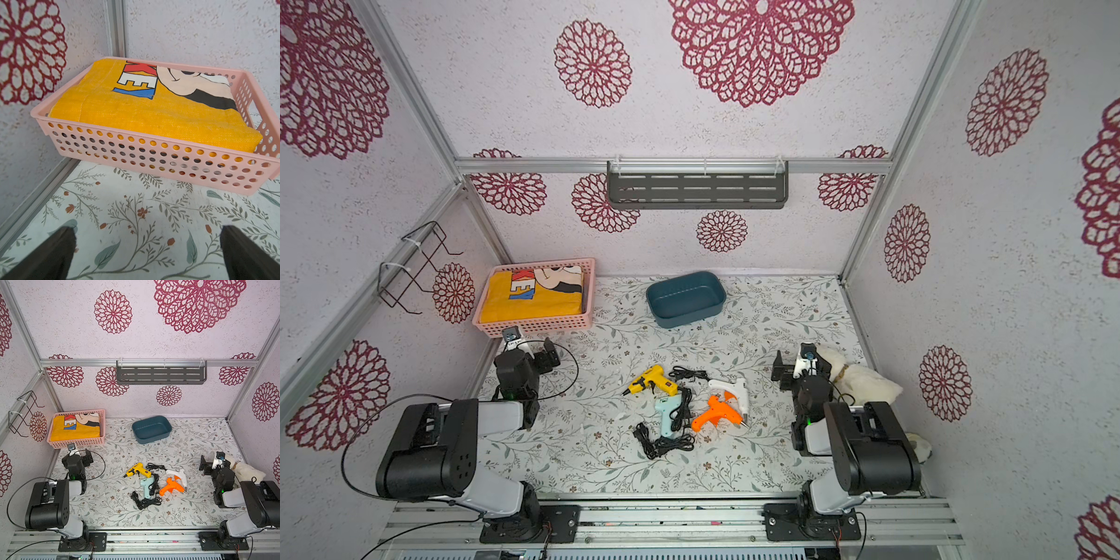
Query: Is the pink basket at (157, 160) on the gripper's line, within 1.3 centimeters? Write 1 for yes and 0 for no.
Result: 0
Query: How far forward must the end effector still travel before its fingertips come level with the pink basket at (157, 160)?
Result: Roughly 12.1 centimeters ahead of the tips.
